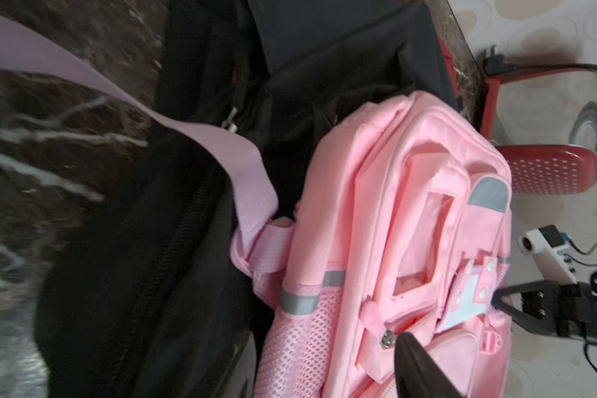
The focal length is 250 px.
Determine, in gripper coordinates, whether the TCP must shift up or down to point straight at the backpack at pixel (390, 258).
down
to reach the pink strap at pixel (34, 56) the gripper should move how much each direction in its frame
14.6 cm left; 9.1 cm up; 8.3 cm forward
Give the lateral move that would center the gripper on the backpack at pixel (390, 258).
4.5 cm right
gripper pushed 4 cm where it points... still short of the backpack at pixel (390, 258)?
yes
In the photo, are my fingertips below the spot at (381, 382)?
no
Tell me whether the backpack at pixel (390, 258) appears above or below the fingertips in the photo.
above
